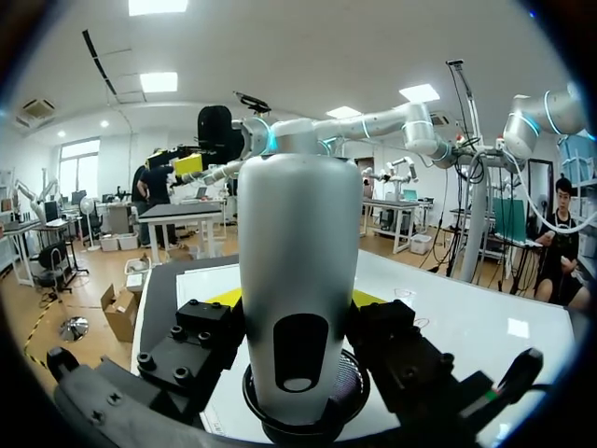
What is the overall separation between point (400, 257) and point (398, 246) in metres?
0.442

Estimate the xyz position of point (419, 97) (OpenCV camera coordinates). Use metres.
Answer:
(2.051, -2.036, 2.407)

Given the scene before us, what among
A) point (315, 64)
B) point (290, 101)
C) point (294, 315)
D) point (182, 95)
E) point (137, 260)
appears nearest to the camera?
point (294, 315)

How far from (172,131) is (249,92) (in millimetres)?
2504

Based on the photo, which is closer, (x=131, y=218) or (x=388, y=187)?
(x=131, y=218)

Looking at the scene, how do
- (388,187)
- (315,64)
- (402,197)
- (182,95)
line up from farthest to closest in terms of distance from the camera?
(388,187) > (402,197) > (182,95) > (315,64)

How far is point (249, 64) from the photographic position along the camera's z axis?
2.009 metres

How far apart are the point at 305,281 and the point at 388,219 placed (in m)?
4.034

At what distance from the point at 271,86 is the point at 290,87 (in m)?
0.310

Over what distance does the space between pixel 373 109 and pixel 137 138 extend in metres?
5.599

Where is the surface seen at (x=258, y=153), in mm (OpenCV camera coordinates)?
(-91, -150, 437)

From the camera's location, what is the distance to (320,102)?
132.37 inches

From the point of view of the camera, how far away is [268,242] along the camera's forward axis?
2.92 inches

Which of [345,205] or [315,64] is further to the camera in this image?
[315,64]

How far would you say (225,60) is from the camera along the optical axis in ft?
5.902

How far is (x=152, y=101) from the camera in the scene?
7.813 feet

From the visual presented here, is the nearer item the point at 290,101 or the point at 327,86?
the point at 327,86

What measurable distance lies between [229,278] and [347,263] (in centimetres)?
42.9

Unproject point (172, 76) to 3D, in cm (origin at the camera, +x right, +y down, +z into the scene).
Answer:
(-178.0, -200.3, 180.5)

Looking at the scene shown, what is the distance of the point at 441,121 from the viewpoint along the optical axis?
3.131 metres

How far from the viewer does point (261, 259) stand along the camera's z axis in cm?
7.6

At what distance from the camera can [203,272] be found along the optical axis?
1.526ft

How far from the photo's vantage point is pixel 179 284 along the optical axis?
0.385m
